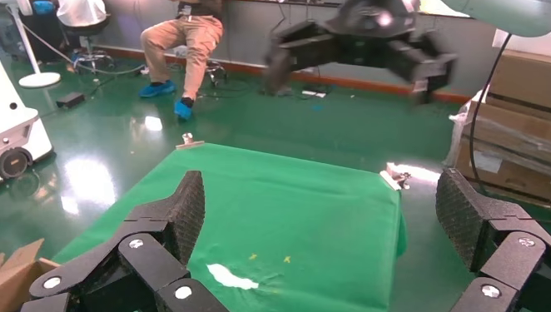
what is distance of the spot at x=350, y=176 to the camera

It's roughly 34.3 inches from the lens.

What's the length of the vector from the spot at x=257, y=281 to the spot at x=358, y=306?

About 6.7 inches, straight-line.

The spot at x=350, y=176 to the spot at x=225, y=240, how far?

13.7 inches or so.

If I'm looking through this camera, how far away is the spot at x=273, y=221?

29.0 inches.

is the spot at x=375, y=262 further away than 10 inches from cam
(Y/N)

Y

